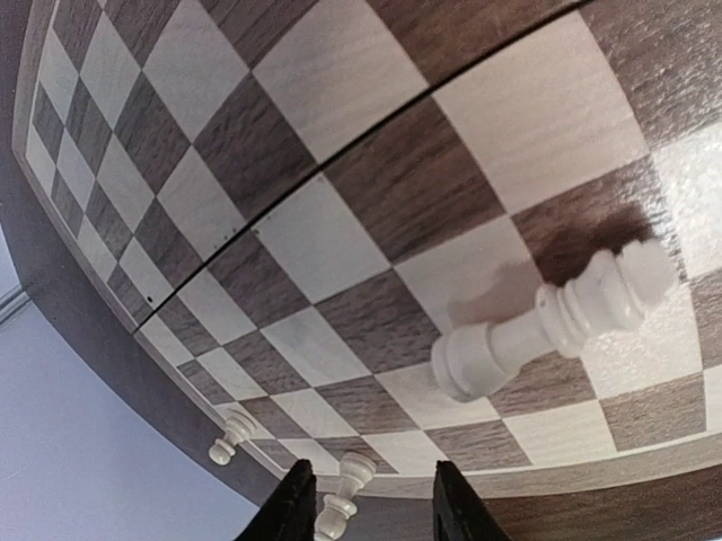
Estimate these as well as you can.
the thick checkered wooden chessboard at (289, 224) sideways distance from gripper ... 2.3 centimetres to the left.
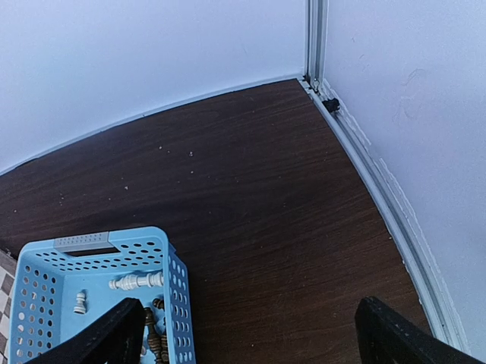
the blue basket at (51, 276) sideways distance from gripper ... 27.0 centimetres to the left.
